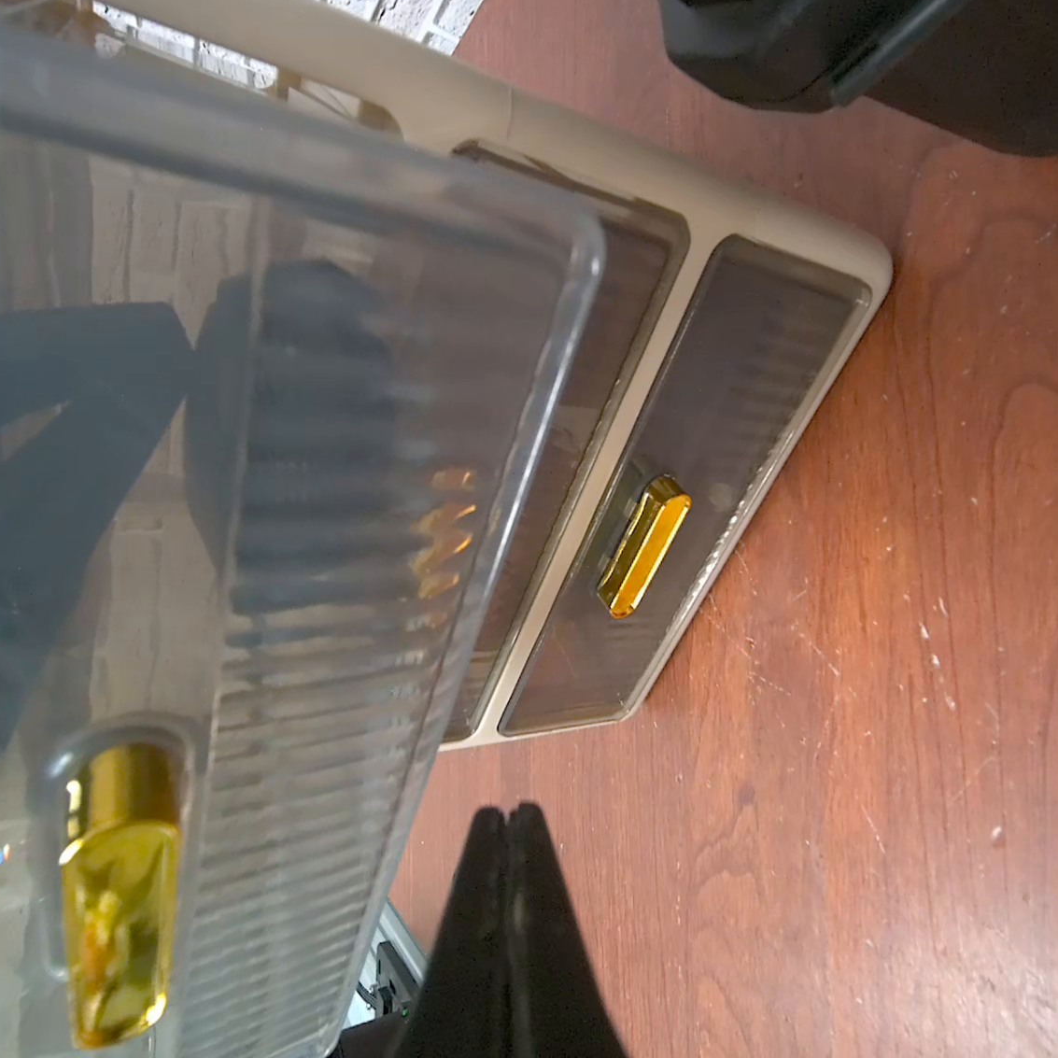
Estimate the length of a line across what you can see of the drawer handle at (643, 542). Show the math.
Actual size ≈ 4.8 cm
Edges: (608, 609), (675, 482)
Size in the image = √((675 - 608)² + (609 - 482)²) = 144 px
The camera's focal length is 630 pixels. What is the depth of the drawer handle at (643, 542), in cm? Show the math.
Distance from the camera = focal length · actual size / size in the image = 630 · 4.8 / 144 = 21.0 cm
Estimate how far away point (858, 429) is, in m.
0.20
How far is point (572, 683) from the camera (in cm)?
24.3
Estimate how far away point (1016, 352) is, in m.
0.17
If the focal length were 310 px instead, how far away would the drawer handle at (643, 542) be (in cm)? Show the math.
Distance from the camera = focal length · actual size / size in the image = 310 · 4.8 / 144 = 10.3 cm
